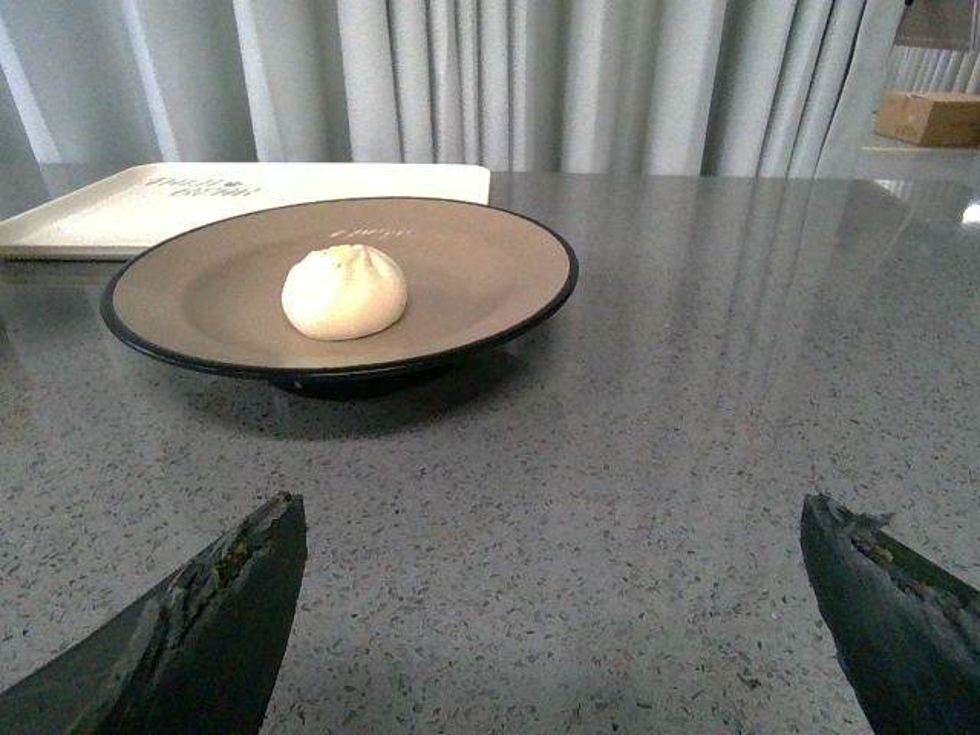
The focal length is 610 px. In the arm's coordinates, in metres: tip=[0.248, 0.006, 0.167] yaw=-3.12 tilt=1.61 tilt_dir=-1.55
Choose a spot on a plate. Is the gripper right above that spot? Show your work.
Plate: pixel (487, 271)
Spot straight below the gripper: below the image
Gap right in the image ≈ -0.013 m
Gap up in the image ≈ 0.253 m
Image right, in the arm's axes = (cos(yaw), sin(yaw)) = (cos(-3.12), sin(-3.12)) = (-1.000, -0.022)
Image up, in the arm's axes = (-sin(yaw), cos(yaw)) = (0.022, -1.000)
Move = gap right * image right + gap up * image up = -0.013 * (-1.000, -0.022) + 0.253 * (0.022, -1.000) = (0.019, -0.253) m
Target = tip + move = (0.248, 0.006) + (0.019, -0.253) = (0.267, -0.247) m
Distance to move = sqrt(0.019^2 + (-0.253)^2) = 0.254 m
Lined up (within 0.02 m)? 0.254 >= 0.02, so no
